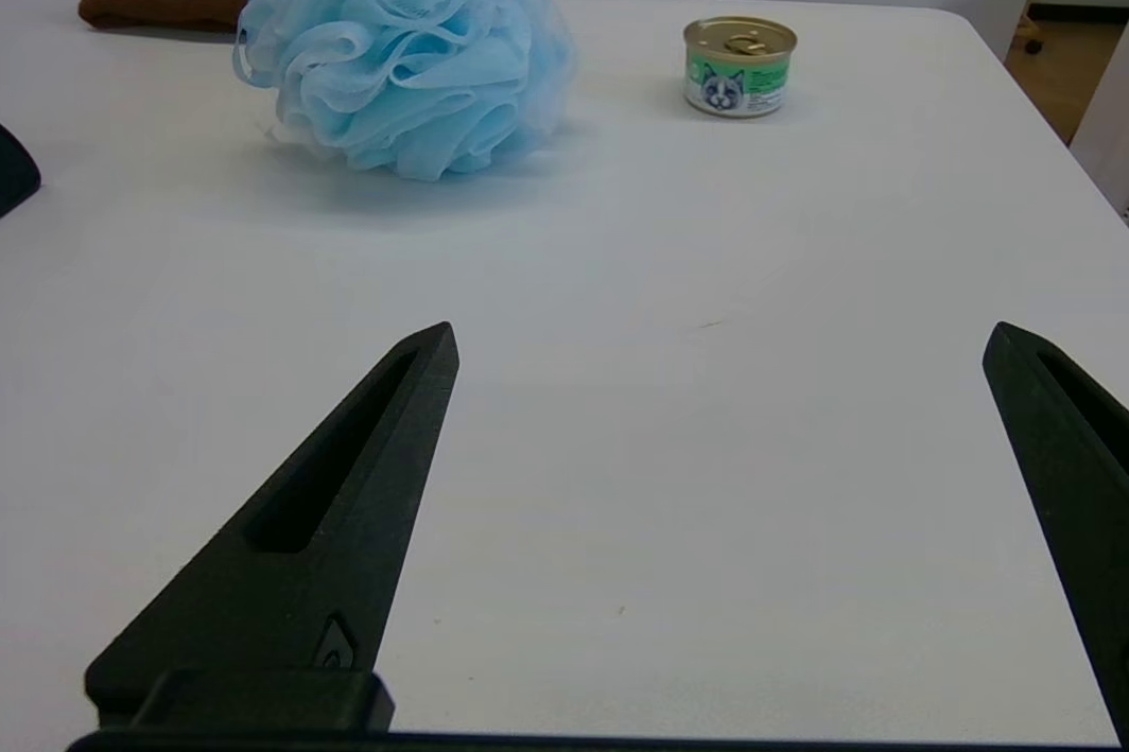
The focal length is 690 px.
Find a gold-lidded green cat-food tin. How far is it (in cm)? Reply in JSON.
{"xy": [739, 65], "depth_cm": 44.5}
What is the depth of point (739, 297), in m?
0.340
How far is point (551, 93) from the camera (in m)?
0.397
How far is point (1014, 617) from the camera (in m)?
0.228
